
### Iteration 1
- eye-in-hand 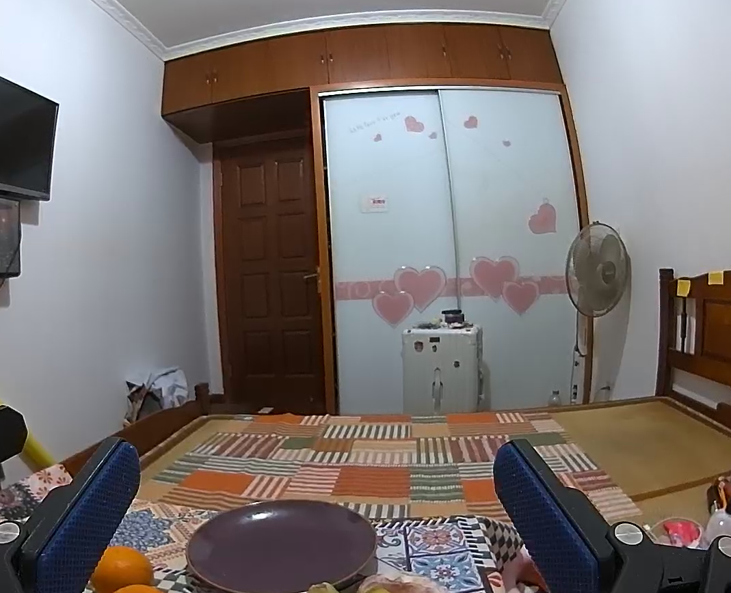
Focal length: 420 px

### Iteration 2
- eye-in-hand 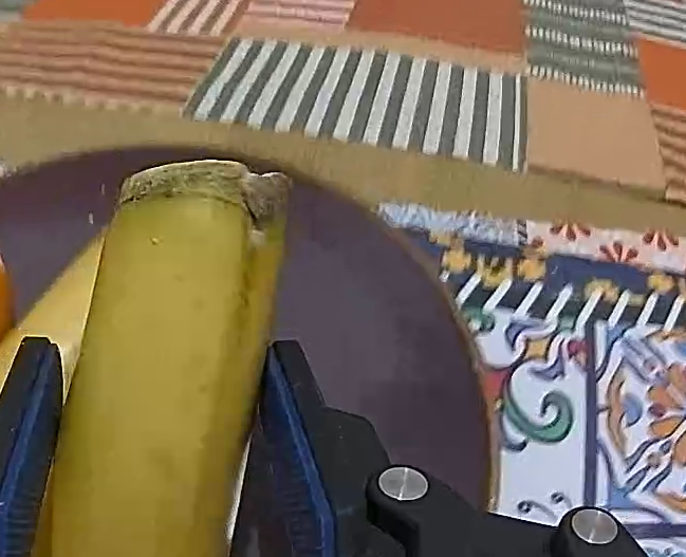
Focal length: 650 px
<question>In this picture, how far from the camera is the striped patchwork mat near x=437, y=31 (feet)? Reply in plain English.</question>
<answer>Relative to the camera, the striped patchwork mat near x=437, y=31 sits at a depth of 2.0 feet.</answer>
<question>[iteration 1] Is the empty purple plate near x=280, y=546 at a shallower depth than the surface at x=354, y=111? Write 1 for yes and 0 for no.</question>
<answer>1</answer>
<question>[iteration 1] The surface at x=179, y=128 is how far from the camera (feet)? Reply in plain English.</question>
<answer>The surface at x=179, y=128 is at a depth of 8.7 feet.</answer>
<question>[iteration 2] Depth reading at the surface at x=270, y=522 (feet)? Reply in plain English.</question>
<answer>The camera's distance to the surface at x=270, y=522 comes out to 0.5 feet.</answer>
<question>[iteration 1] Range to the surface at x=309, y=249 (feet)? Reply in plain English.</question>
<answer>The z-distance from the camera to the surface at x=309, y=249 is 9.7 feet.</answer>
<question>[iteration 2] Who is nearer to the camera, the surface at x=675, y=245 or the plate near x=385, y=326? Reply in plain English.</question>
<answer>Of the two, the surface at x=675, y=245 and the plate near x=385, y=326, the one nearest the camera is the plate near x=385, y=326.</answer>
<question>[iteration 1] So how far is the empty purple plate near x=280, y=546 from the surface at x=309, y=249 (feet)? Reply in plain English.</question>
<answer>The direct distance between the empty purple plate near x=280, y=546 and the surface at x=309, y=249 works out to 8.7 feet.</answer>
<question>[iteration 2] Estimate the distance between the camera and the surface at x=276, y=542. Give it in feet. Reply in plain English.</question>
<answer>Measured from the camera, the surface at x=276, y=542 is 0.4 feet away.</answer>
